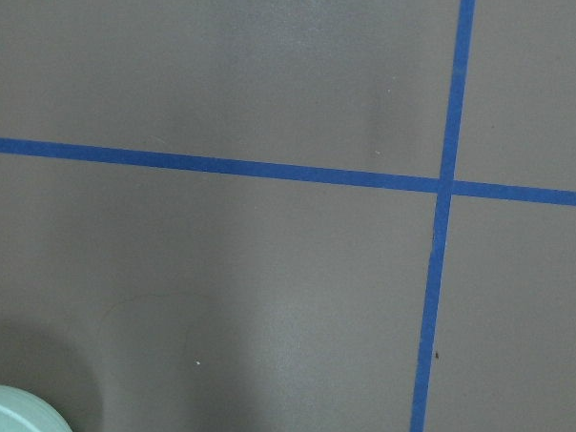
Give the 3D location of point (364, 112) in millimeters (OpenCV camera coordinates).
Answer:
(53, -72, 303)

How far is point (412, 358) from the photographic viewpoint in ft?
1.043

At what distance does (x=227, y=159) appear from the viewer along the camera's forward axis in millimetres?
301

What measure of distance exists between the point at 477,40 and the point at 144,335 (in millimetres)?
308

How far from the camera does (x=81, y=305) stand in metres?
0.304

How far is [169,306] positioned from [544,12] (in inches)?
13.03

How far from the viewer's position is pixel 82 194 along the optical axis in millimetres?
299

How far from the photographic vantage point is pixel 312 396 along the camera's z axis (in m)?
0.317

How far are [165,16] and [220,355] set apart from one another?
0.235 meters

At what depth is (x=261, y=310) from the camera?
12.22 inches

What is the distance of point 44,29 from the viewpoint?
28.9cm

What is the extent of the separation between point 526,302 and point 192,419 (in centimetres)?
25.4

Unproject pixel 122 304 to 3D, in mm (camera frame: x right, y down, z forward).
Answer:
(-115, 62, 305)

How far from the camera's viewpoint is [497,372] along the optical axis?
1.055 ft

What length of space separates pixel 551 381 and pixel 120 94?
0.369 m

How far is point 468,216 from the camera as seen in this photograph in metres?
0.312

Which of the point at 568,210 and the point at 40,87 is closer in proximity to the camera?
the point at 40,87

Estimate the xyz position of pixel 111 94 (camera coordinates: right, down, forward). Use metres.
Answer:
(-0.119, -0.082, 0.294)

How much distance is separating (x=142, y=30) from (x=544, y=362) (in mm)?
368
